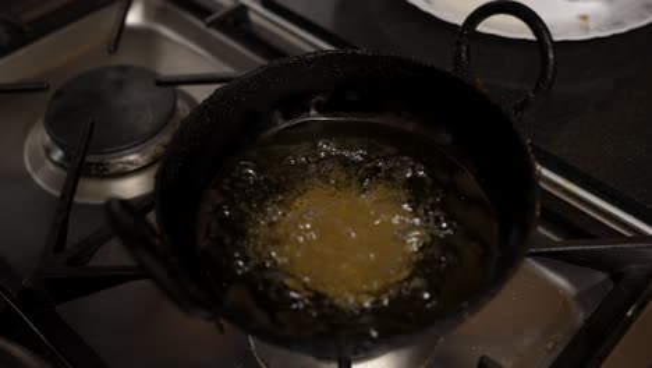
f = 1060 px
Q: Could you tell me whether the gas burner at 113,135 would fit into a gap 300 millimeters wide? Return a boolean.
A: true
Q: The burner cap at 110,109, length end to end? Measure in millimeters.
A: 80 millimeters
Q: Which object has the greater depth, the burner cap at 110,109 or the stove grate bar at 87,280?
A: the burner cap
